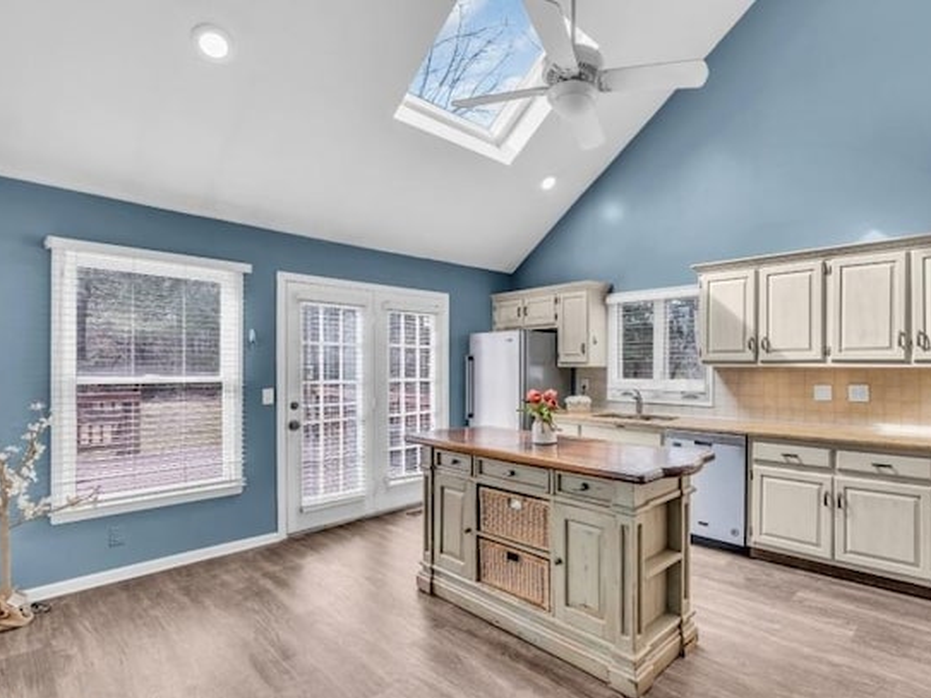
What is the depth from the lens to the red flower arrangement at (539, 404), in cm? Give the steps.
Edge pixels: (523, 407), (559, 407)
Real span across the view ~ 20.0 cm
Span in pixels = 559 - 523 = 36 px
Focal length ~ 530 px
Distance from the camera = focal length * real span / span in pixels = 530 * 20.0 / 36 = 294.4 cm
